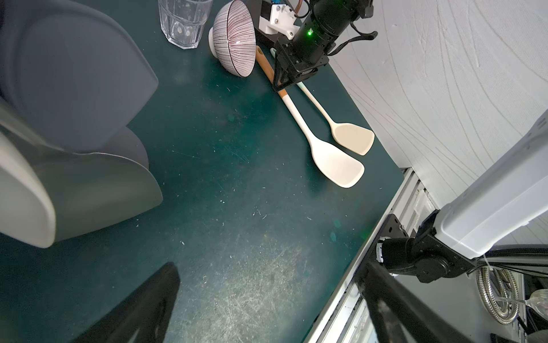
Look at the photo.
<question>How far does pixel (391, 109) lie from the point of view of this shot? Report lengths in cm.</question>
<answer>53.1</answer>
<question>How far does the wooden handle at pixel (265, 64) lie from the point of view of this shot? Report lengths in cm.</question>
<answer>40.3</answer>
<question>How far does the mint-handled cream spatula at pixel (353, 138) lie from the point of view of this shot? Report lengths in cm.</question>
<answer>43.7</answer>
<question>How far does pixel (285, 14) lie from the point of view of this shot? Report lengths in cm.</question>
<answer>32.5</answer>
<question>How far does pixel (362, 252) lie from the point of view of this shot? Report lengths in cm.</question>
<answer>37.9</answer>
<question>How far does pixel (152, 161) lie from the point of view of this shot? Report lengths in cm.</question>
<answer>25.9</answer>
